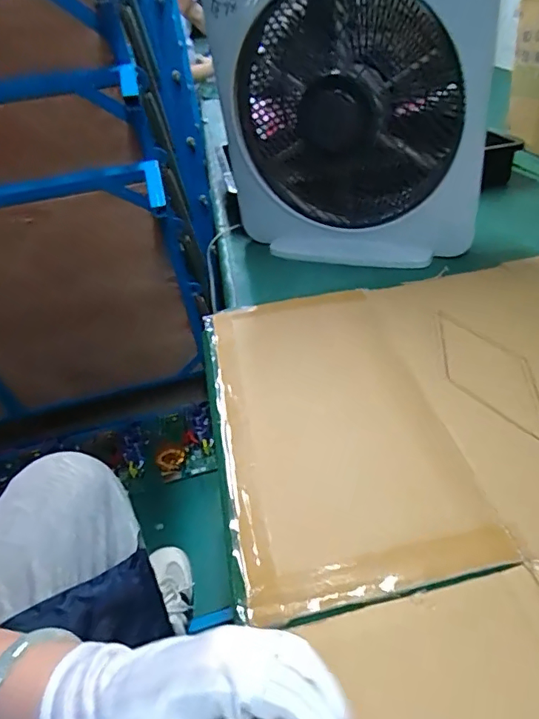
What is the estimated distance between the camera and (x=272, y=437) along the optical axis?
0.482 meters

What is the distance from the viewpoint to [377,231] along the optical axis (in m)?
0.737

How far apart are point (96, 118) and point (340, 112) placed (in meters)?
0.378

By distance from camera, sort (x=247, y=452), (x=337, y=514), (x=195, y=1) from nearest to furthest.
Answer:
(x=337, y=514) < (x=247, y=452) < (x=195, y=1)

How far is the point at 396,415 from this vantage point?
491 mm

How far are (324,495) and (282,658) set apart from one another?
0.576 ft

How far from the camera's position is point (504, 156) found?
90.1 centimetres

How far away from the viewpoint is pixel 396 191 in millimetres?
693

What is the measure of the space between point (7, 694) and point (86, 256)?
699 millimetres

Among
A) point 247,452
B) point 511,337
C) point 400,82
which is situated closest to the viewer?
point 247,452

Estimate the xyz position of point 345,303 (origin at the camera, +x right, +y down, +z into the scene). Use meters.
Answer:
(0.102, -0.075, 0.651)

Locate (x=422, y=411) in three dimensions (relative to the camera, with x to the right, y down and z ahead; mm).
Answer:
(153, 52, 488)

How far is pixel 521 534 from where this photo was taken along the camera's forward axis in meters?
0.369

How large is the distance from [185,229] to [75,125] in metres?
0.235

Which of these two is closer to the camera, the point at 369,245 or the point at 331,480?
the point at 331,480

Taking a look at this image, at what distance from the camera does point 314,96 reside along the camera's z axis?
0.655m

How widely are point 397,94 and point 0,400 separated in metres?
0.946

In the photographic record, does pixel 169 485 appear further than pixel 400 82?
Yes

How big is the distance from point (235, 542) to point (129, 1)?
76.5 centimetres

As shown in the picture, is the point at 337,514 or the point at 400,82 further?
the point at 400,82

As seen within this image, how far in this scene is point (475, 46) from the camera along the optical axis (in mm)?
593

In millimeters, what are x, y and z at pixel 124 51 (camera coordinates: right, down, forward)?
(-205, -438, 709)

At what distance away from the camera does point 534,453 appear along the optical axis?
0.421 meters
